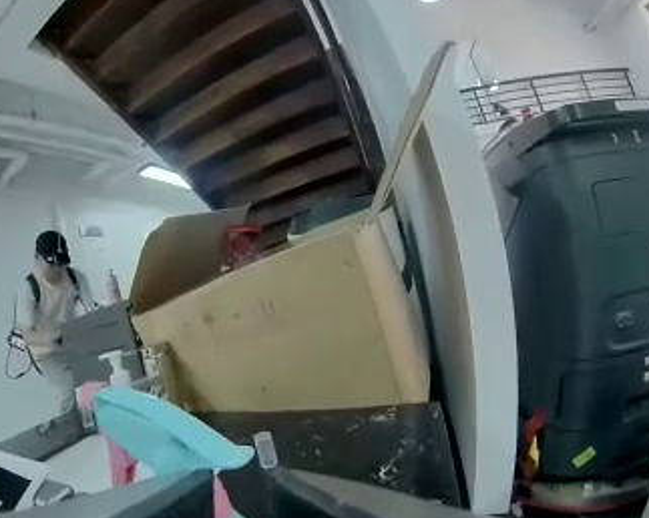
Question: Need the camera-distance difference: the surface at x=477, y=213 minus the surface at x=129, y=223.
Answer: -90.3 inches.

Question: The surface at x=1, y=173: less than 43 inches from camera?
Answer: No.

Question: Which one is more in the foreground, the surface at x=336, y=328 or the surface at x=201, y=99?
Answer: The surface at x=336, y=328.

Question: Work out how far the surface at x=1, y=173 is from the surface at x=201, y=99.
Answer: 68.2 inches.

